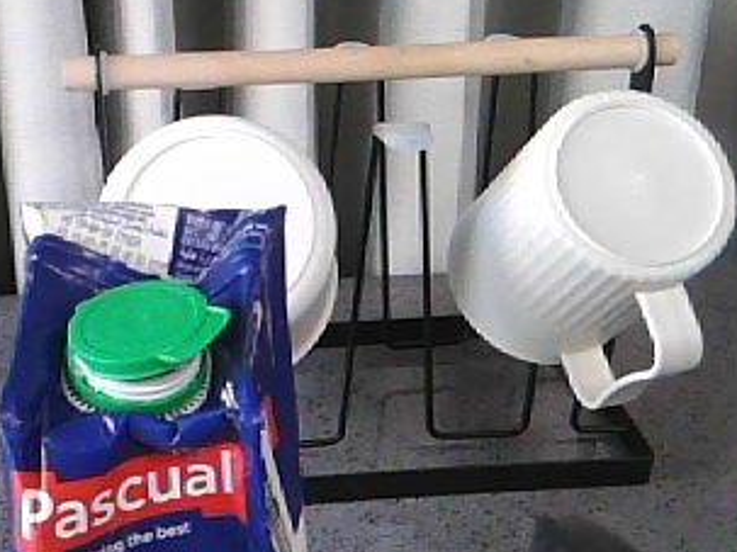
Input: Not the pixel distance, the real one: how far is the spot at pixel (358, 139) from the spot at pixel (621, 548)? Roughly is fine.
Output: Roughly 21 in
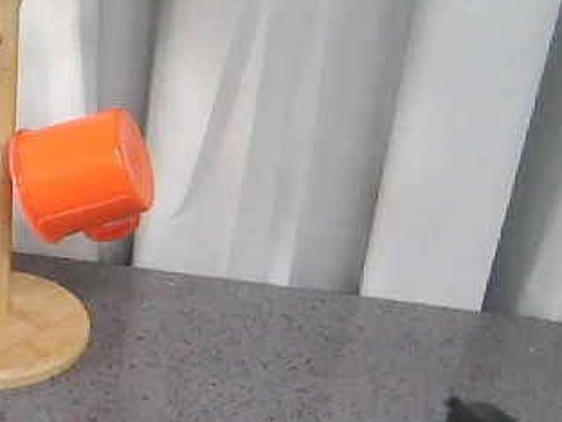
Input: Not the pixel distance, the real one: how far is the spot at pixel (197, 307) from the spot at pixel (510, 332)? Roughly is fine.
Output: Roughly 9 in
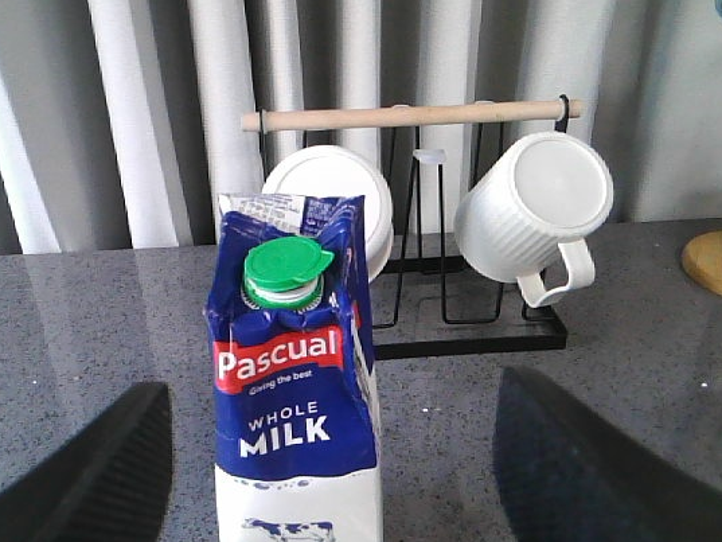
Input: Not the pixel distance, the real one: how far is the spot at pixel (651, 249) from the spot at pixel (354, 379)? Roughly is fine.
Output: Roughly 20 in
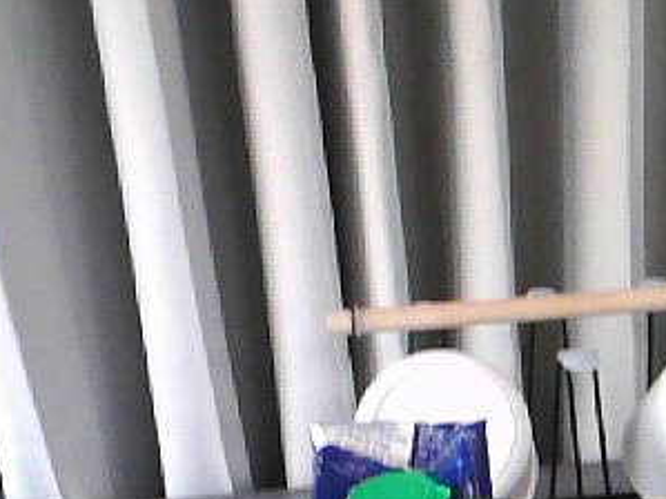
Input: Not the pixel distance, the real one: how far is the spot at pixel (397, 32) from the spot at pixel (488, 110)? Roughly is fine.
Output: Roughly 3 in
